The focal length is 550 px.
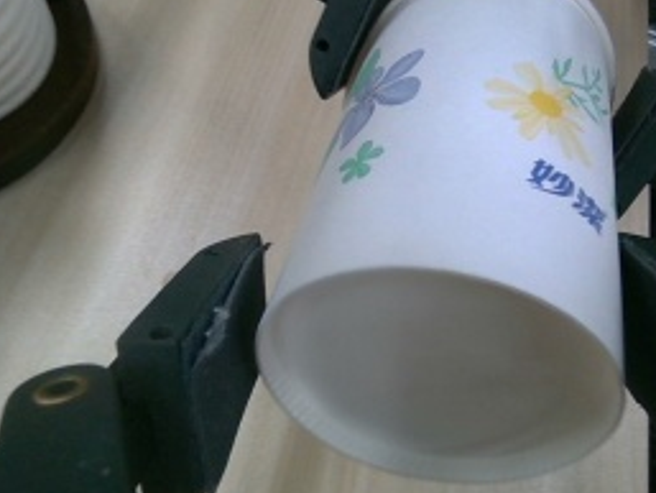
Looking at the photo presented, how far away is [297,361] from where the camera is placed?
0.076 meters

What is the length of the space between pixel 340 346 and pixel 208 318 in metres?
0.017

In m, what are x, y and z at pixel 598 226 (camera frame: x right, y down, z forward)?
(0.036, -0.003, 0.071)

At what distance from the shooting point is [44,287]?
158 mm

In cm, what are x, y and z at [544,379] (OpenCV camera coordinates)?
(2.8, 1.7, 6.8)

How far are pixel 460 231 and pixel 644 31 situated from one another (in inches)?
9.27

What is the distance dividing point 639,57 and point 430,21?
0.188 m

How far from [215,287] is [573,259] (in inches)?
1.84

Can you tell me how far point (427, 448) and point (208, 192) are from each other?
0.116m

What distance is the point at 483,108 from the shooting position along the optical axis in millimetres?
74

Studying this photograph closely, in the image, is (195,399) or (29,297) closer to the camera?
(195,399)

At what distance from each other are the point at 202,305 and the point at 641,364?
6.3cm

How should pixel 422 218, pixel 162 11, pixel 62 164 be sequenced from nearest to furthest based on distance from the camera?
pixel 422 218 → pixel 62 164 → pixel 162 11

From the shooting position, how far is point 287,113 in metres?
0.190

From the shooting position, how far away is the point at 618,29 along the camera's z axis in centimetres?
23.3

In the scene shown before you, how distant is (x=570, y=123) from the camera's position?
0.077 m

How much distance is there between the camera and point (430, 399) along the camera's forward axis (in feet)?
0.247

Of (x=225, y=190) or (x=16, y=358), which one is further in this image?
(x=225, y=190)

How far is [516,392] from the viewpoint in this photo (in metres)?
0.071

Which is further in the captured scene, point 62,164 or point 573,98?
point 62,164

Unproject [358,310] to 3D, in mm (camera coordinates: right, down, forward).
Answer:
(4, 8, 67)

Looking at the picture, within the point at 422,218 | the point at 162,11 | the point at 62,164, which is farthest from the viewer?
the point at 162,11

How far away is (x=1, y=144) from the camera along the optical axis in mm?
160
